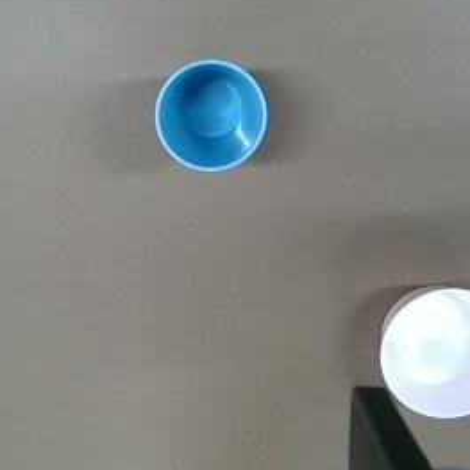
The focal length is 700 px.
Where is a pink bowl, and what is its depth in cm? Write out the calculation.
Position in the image: (451, 349)
Endpoints: (449, 288), (449, 419)
Size in pixels = 419 - 288 = 131 px
Real size: about 11.7 cm
Depth = focal length * real size / size in pixels = 700 * 11.7 / 131 = 62.5 cm
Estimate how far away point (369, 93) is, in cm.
61.3
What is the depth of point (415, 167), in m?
0.62
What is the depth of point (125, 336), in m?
0.65
